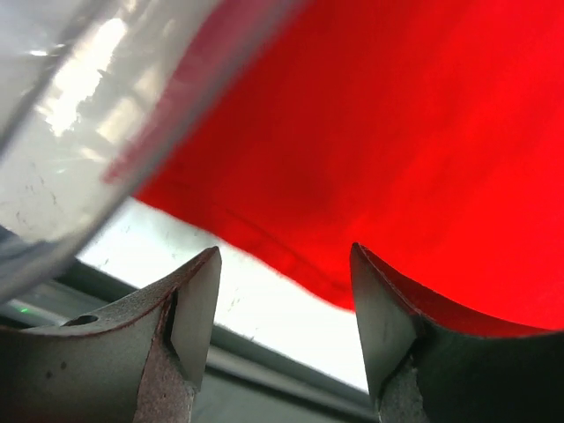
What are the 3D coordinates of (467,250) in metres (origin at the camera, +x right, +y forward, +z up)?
(0.099, 0.189, -0.021)

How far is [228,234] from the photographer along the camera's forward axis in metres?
0.155

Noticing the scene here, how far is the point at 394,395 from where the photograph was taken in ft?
0.288

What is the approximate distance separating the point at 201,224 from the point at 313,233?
0.052 meters

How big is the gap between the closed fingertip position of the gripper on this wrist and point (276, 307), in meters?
0.048

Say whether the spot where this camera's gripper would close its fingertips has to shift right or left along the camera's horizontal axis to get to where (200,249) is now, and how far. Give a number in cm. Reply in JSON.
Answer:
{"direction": "left", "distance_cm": 3.8}

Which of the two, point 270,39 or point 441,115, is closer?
point 270,39

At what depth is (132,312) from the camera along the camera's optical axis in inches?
3.15

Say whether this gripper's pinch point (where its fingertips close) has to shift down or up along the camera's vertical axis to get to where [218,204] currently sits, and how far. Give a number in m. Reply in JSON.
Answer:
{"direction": "up", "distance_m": 0.022}

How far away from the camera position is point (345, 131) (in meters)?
0.140

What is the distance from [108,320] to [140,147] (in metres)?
0.074

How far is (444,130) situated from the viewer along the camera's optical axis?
0.484 ft

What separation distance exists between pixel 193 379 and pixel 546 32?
7.20 inches

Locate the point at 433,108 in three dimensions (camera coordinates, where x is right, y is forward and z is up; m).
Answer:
(0.060, 0.141, 0.043)

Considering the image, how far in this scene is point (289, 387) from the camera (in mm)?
226

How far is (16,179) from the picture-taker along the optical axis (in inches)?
4.92

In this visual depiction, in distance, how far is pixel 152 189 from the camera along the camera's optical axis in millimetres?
137

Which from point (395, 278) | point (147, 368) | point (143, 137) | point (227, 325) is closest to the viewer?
point (147, 368)

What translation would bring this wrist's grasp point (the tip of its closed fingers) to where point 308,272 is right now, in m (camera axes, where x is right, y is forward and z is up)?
(0.013, 0.026, -0.012)

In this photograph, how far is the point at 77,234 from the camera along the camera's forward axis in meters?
0.141

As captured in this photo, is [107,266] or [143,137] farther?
[107,266]

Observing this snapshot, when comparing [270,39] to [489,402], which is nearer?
[489,402]

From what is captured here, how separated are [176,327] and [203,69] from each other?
85 mm

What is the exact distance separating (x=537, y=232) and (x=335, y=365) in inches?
5.66

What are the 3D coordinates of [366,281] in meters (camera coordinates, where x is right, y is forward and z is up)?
(0.027, 0.118, -0.023)

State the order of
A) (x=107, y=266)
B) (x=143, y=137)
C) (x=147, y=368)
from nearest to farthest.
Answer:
(x=147, y=368)
(x=143, y=137)
(x=107, y=266)

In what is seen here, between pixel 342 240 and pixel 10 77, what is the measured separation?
0.142m
